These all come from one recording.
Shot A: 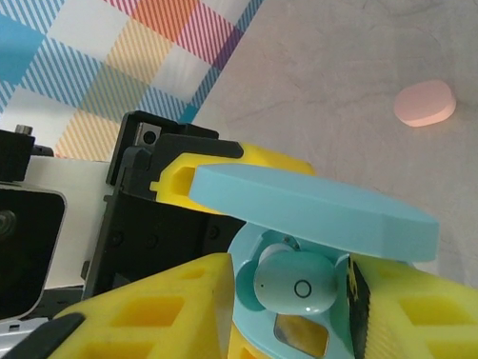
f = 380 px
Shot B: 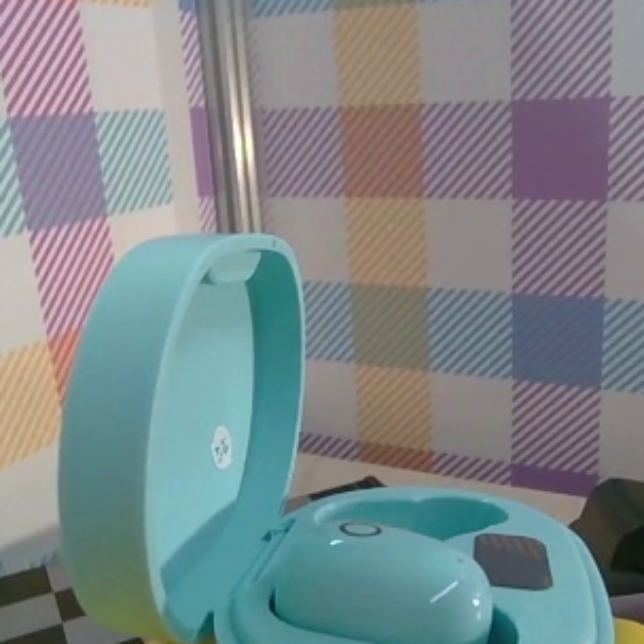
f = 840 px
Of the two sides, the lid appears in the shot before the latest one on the right.
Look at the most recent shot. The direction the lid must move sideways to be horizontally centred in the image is right.
